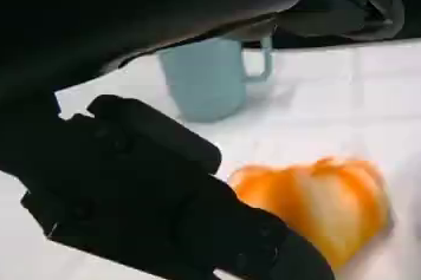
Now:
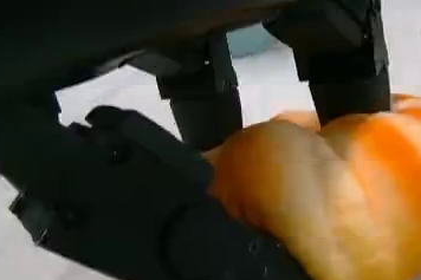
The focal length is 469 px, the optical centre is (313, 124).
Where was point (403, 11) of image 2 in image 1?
[322, 61]
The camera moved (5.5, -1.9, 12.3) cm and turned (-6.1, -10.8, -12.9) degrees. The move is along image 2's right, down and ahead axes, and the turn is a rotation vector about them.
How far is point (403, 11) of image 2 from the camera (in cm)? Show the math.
Match in image 1: (322, 61)
Lens distortion: small
With the camera's turn undone = (322, 61) rotated by (6.1, 10.8, 12.9) degrees = (433, 21)
Shift in x = 433 - 403 = 30 px
Pixels from centre = 433 - 313 = 120 px
Depth = (focal length · move right - pixels from centre · move ahead) / shift = (469 · 5.5 - 120 · 12.3) / 30 = (2579.5 - 1476) / 30 = 1103.5 / 30 = 36.8 cm
